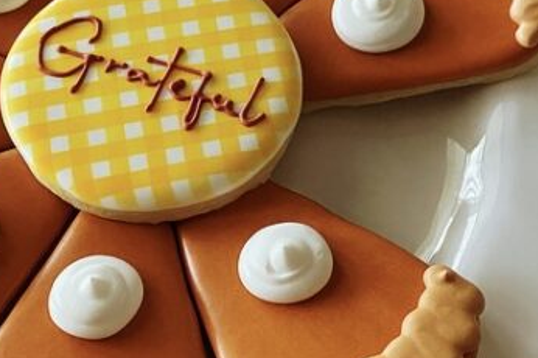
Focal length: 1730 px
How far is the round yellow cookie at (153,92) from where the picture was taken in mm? 435 mm
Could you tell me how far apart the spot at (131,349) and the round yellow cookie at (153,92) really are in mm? 68 mm
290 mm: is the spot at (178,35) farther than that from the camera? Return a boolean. true
